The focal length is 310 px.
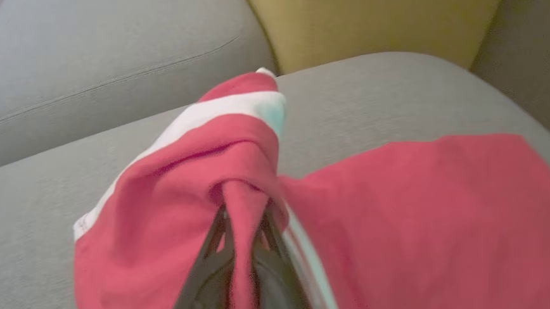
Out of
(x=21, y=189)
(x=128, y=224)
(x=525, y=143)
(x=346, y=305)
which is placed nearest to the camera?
(x=128, y=224)

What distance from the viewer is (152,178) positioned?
0.12 metres

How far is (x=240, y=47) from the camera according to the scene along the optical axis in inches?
19.01

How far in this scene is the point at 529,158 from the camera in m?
0.21

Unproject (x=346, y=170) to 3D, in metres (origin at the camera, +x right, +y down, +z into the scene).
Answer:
(0.047, 0.011, 0.213)

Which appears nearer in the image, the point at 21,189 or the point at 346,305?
the point at 346,305

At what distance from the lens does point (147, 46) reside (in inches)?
18.05

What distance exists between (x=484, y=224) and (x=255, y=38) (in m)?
0.41

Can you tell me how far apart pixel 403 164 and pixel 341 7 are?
0.894ft

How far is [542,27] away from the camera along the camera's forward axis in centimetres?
45.5

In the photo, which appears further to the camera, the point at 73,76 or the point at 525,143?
the point at 73,76

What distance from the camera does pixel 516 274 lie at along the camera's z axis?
16.0 cm

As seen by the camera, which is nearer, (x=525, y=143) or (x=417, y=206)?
(x=417, y=206)

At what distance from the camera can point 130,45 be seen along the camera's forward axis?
46.1 centimetres

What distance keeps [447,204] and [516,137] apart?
8.2 cm

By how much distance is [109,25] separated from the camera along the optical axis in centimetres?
49.5

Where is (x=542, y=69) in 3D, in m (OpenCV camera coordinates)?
(0.368, -0.117, 0.473)

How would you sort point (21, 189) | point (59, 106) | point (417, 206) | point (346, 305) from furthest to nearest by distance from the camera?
point (59, 106) → point (21, 189) → point (417, 206) → point (346, 305)

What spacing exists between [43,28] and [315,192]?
586 mm

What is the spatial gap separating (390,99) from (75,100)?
0.41 meters

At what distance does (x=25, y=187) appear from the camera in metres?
0.26

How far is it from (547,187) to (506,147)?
3.5 cm

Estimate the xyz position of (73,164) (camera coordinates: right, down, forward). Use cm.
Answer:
(-18.8, 0.9, 27.2)
